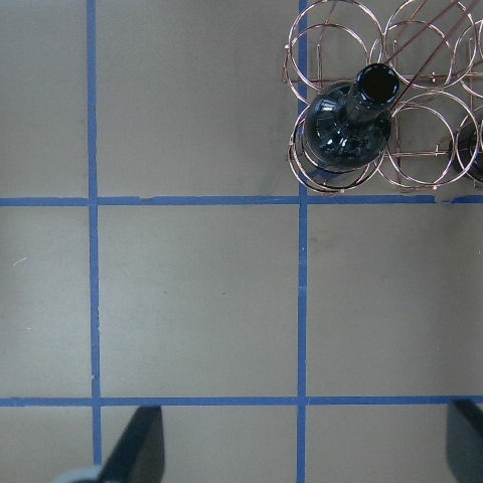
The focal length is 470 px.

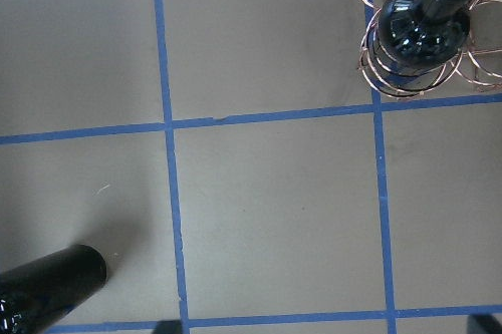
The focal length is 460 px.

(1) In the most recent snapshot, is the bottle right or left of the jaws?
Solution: Left.
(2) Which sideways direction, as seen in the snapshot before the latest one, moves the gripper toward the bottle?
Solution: Right.
